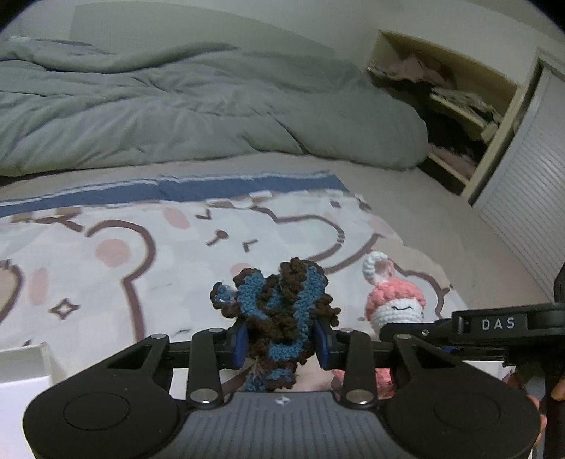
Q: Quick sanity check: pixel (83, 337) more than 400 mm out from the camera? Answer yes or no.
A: No
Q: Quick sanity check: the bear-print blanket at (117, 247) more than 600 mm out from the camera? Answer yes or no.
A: No
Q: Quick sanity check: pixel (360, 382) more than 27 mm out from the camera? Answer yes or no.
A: Yes
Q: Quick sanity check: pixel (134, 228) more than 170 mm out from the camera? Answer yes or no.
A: Yes
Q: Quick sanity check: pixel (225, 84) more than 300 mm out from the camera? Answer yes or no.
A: Yes
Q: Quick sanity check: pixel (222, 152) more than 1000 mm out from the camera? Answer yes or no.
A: No
